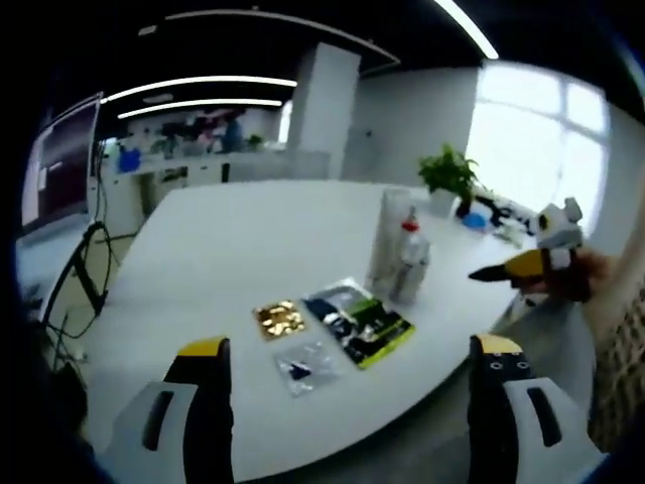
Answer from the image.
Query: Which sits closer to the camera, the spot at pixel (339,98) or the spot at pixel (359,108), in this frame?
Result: the spot at pixel (339,98)
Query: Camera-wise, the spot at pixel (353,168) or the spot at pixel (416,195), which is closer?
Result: the spot at pixel (416,195)
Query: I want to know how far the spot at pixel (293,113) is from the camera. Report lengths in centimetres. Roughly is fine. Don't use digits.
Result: two hundred forty-seven centimetres
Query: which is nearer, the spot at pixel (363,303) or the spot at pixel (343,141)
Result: the spot at pixel (363,303)
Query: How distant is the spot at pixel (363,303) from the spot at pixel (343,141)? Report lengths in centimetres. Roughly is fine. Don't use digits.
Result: two hundred eighty-six centimetres
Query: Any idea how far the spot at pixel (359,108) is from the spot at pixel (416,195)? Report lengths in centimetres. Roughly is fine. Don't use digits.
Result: two hundred sixty-five centimetres
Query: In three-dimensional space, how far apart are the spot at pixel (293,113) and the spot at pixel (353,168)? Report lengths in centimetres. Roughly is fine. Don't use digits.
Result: one hundred thirty-nine centimetres
